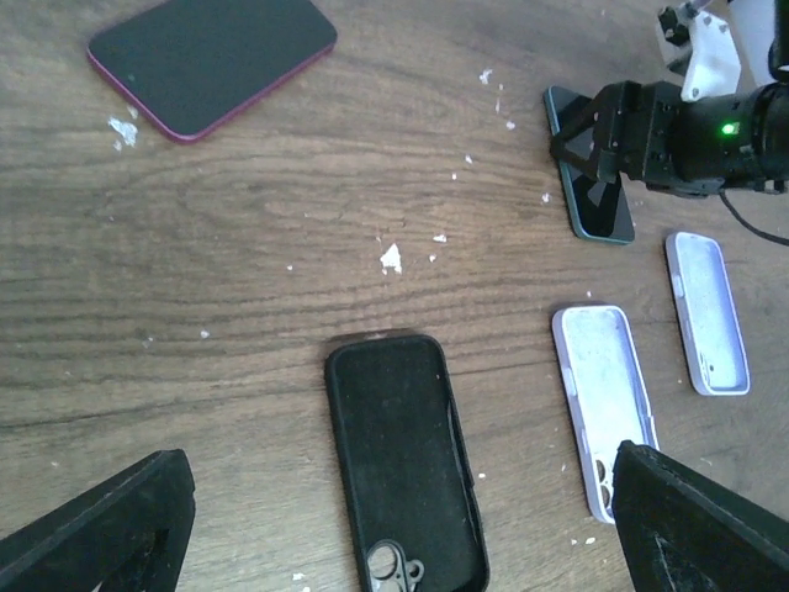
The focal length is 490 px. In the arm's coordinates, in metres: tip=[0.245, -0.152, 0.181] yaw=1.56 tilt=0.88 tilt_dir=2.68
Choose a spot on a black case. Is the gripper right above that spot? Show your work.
Black case: at (403, 463)
Going straight down, the gripper lands at: (244, 470)
Error right in the picture ≈ 0.087 m
Error up in the picture ≈ 0.004 m
Picture right, in the arm's axes = (cos(yaw), sin(yaw)) = (cos(1.56), sin(1.56)) = (0.011, 1.000)
Picture up, in the arm's axes = (-sin(yaw), cos(yaw)) = (-1.000, 0.011)
Move = error right * picture right + error up * picture up = 0.087 * (0.011, 1.000) + 0.004 * (-1.000, 0.011) = (-0.003, 0.087) m
New position = tip + move = (0.245, -0.152) + (-0.003, 0.087) = (0.242, -0.065) m
Length of the move = sqrt((-0.003)^2 + 0.087^2) = 0.087 m
Lined up (within 0.02 m)? 0.087 >= 0.02, so no
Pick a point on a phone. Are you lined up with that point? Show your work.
Phone: at (190, 62)
Going straight down, the gripper lands at: (244, 470)
Error right in the picture ≈ -0.054 m
Error up in the picture ≈ 0.218 m
Picture right, in the arm's axes = (cos(yaw), sin(yaw)) = (cos(1.56), sin(1.56)) = (0.011, 1.000)
Picture up, in the arm's axes = (-sin(yaw), cos(yaw)) = (-1.000, 0.011)
Move = error right * picture right + error up * picture up = -0.054 * (0.011, 1.000) + 0.218 * (-1.000, 0.011) = (-0.219, -0.052) m
New position = tip + move = (0.245, -0.152) + (-0.219, -0.052) = (0.026, -0.204) m
Length of the move = sqrt((-0.219)^2 + (-0.052)^2) = 0.225 m
Lined up (within 0.02 m)? 0.225 >= 0.02, so no
